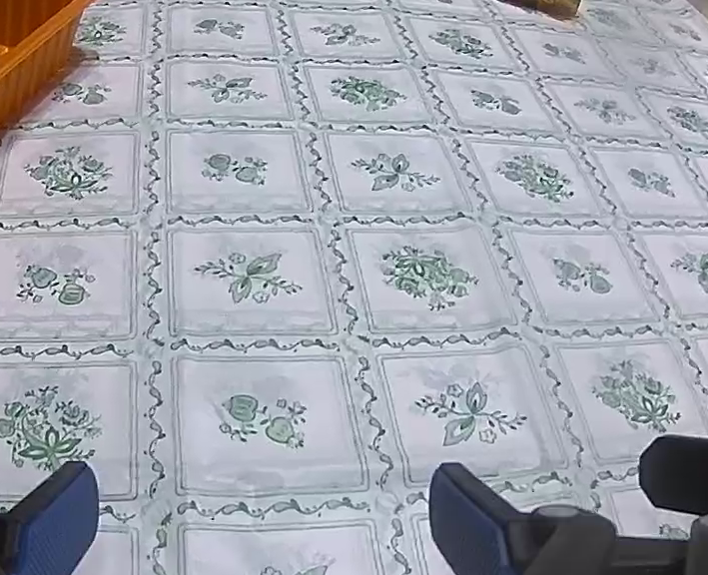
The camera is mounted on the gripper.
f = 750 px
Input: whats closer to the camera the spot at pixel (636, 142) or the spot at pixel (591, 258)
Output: the spot at pixel (591, 258)
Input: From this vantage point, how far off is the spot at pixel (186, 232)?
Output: 40.0 centimetres
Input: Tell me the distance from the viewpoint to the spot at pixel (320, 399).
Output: 34.5 centimetres
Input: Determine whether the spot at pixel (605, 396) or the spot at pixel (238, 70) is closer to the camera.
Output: the spot at pixel (605, 396)
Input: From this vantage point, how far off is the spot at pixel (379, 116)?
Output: 50.3 centimetres
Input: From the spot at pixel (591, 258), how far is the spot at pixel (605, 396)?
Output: 10.6 centimetres
